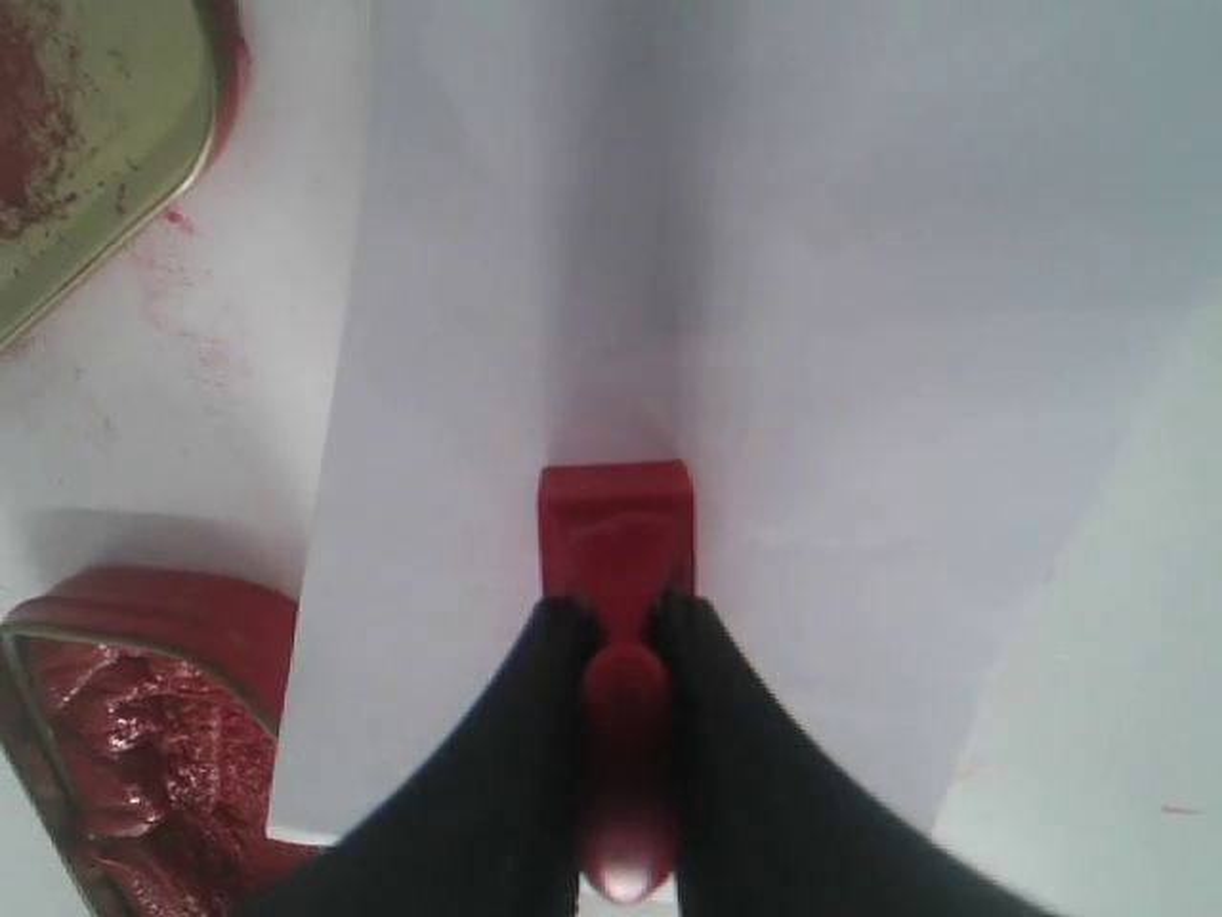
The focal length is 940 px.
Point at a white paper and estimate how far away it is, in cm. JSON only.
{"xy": [863, 258], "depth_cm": 12.7}
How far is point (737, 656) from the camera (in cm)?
9.9
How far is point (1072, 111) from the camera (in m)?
0.112
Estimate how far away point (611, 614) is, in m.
0.108
